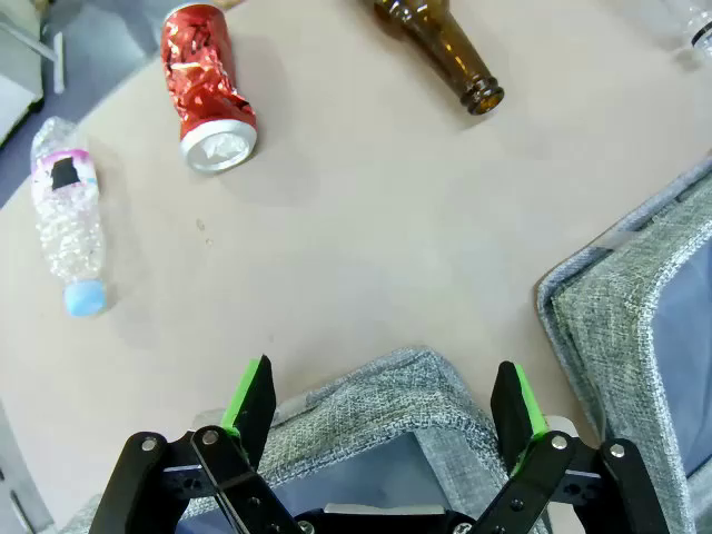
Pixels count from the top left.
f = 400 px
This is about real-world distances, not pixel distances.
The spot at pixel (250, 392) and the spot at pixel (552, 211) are 20.5 centimeters apart.
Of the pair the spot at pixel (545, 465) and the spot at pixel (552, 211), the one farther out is the spot at pixel (552, 211).
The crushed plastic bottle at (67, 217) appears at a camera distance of 24.4 centimeters.
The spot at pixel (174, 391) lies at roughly 25.8 centimeters from the camera.
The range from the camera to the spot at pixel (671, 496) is 11.8 centimeters.
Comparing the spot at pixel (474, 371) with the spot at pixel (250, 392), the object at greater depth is the spot at pixel (474, 371).
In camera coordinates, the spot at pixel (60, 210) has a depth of 24.1 centimeters.
